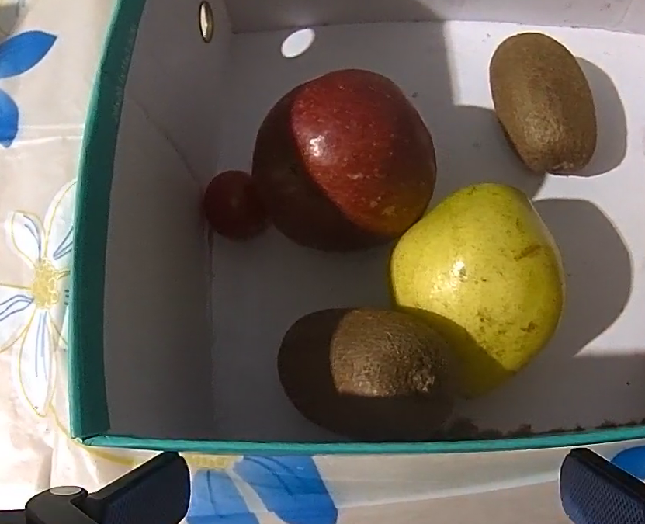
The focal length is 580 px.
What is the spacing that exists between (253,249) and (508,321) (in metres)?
0.11

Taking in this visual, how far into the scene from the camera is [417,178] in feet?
0.61

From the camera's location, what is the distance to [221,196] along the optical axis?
8.73 inches

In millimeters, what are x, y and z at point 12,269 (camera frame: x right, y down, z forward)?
(-148, 1, 249)

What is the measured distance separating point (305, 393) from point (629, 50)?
241 millimetres

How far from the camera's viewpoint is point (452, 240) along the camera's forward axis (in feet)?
0.58

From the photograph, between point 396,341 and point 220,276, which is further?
point 220,276

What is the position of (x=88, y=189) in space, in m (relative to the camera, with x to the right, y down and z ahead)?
(-0.057, -0.018, 0.133)

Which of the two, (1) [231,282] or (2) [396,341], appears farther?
(1) [231,282]

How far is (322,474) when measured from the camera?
209 millimetres

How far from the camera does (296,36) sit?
0.28 metres

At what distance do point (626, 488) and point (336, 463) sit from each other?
0.13m

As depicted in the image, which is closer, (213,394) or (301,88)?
(301,88)

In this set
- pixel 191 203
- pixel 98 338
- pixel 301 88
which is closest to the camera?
pixel 98 338

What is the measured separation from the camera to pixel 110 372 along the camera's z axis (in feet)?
0.43

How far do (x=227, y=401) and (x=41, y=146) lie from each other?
164 mm

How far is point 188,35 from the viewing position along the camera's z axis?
0.21m

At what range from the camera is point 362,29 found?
273 millimetres

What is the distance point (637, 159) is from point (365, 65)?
136 millimetres

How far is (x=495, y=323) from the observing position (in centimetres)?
17.1

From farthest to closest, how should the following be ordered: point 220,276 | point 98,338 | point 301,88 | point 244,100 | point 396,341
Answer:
point 244,100 > point 220,276 > point 301,88 > point 396,341 > point 98,338

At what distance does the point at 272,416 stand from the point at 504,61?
0.565ft

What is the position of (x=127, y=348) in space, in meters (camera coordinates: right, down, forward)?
(-0.051, 0.022, 0.145)
